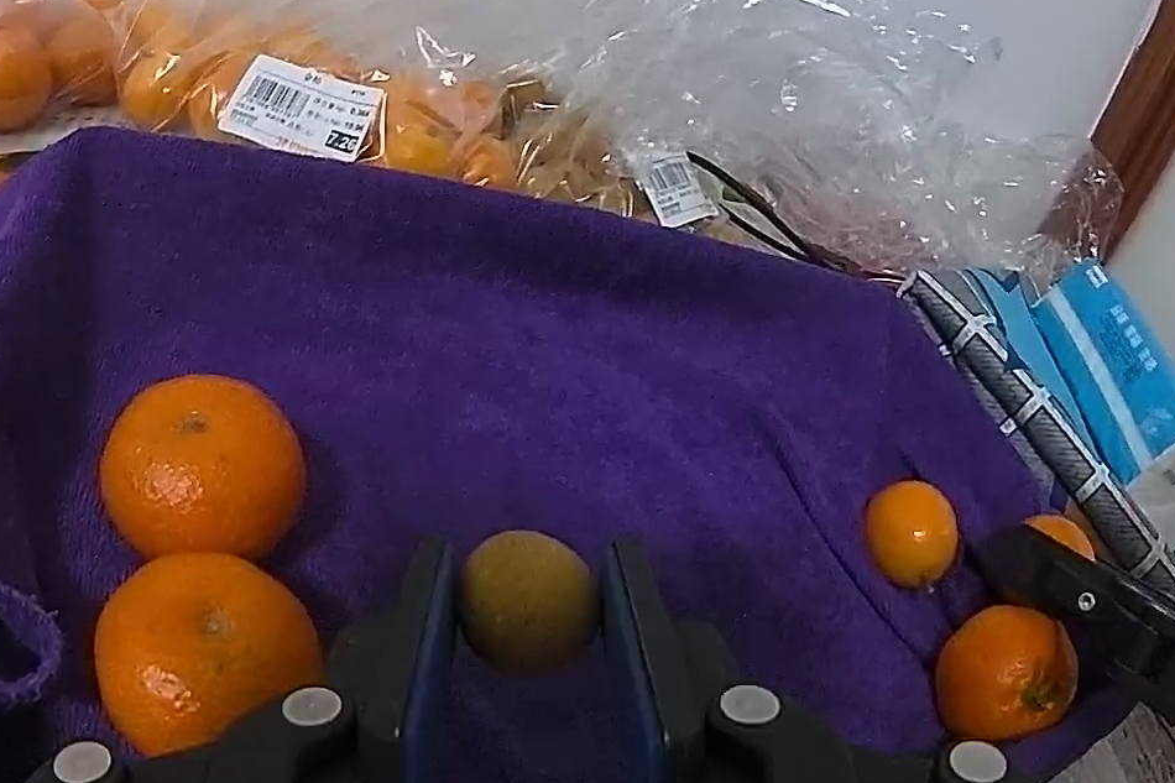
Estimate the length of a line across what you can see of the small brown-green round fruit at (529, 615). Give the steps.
Actual size ≈ 2.2 cm
Opposite edges: (529, 531), (529, 673)
Size in the image = 673 - 531 = 142 px
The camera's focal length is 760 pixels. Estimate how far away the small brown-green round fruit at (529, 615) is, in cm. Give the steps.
Distance = focal length × actual size / size in the image = 760 × 2.2 / 142 = 11.8 cm
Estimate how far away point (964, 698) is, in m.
0.167
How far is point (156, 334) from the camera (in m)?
0.185
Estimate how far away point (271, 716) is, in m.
0.073
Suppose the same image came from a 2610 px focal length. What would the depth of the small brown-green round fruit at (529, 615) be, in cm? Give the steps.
Distance = focal length × actual size / size in the image = 2610 × 2.2 / 142 = 40.4 cm
